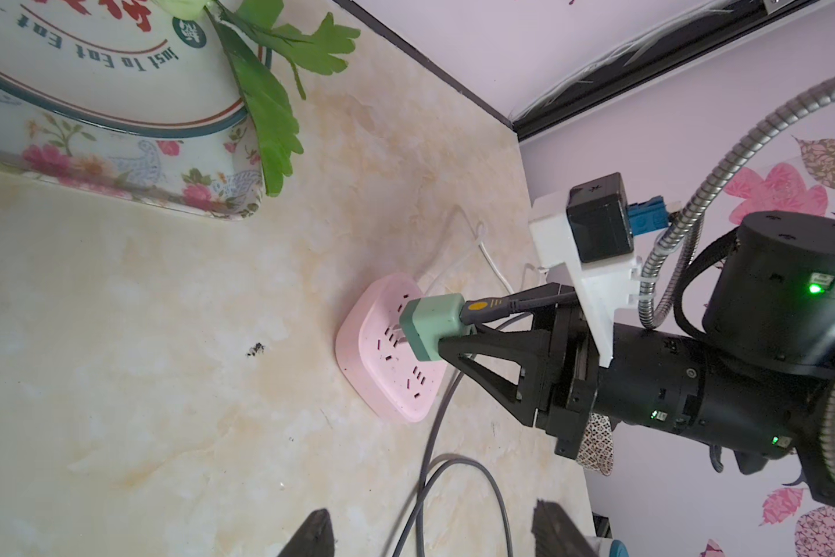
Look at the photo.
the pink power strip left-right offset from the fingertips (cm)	left 2.5
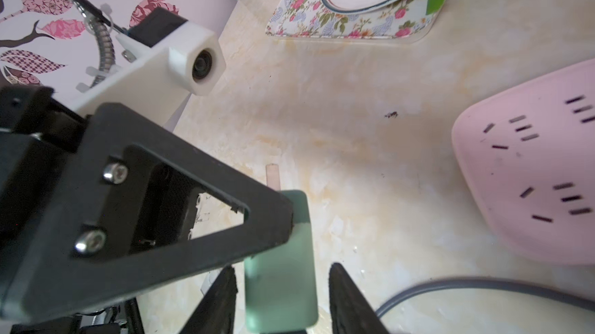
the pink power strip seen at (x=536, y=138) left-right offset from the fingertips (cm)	right 14.8
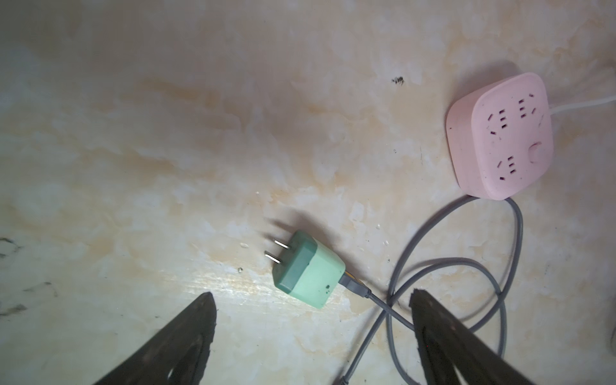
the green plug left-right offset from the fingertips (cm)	left 0.1
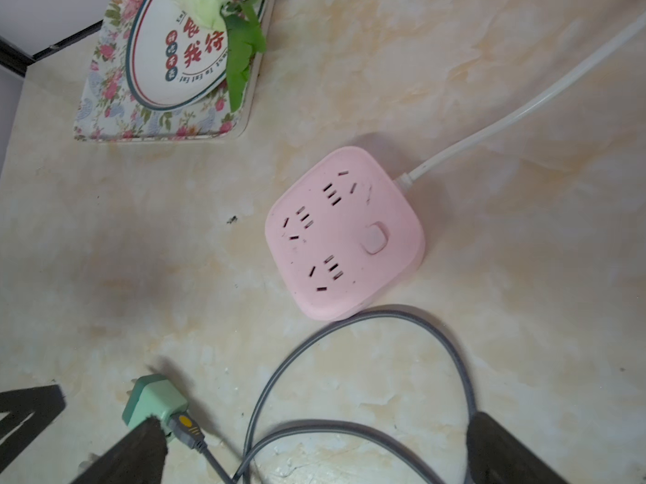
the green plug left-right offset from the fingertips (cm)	left 13.6
